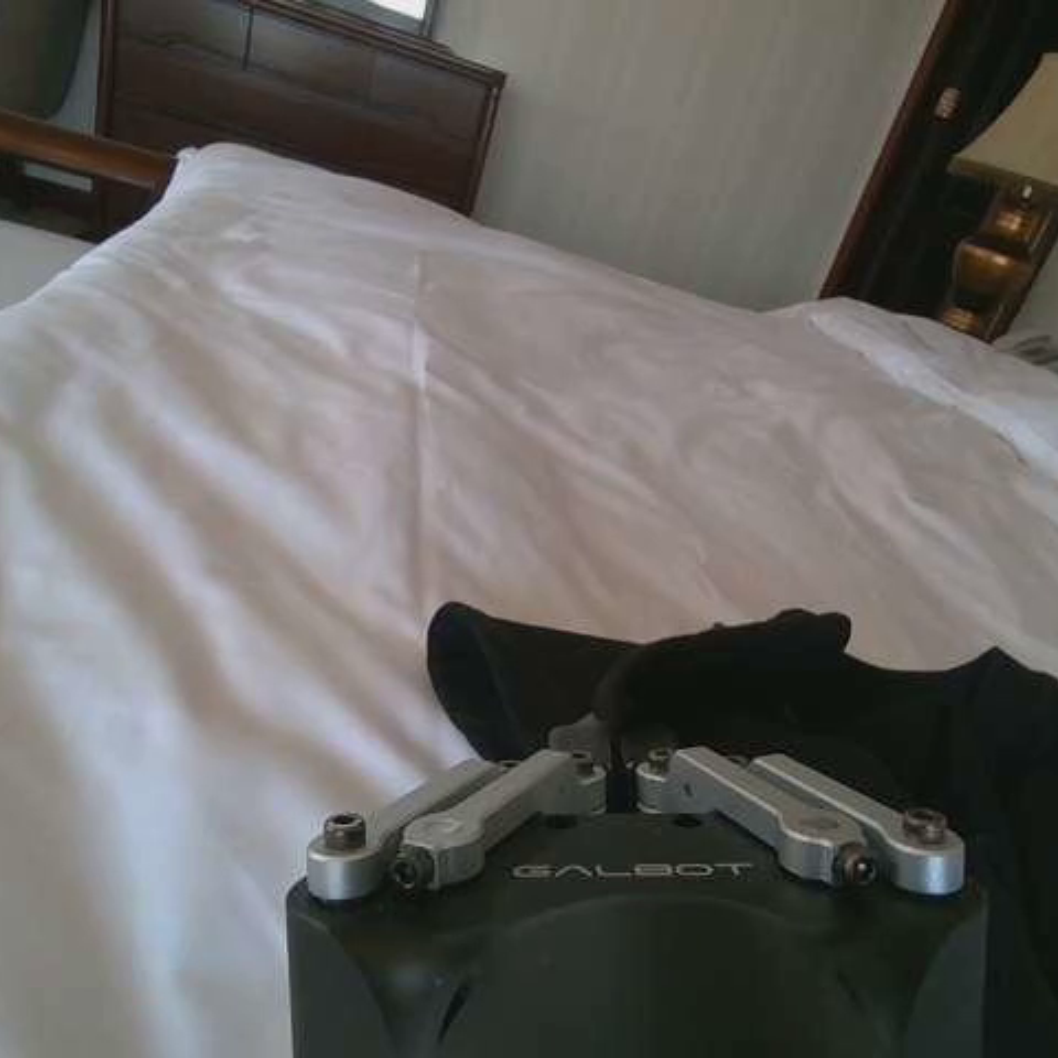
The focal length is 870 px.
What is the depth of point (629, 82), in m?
3.169
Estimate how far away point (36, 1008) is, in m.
0.201
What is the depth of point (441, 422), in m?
0.576
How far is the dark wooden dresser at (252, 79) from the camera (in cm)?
247.6
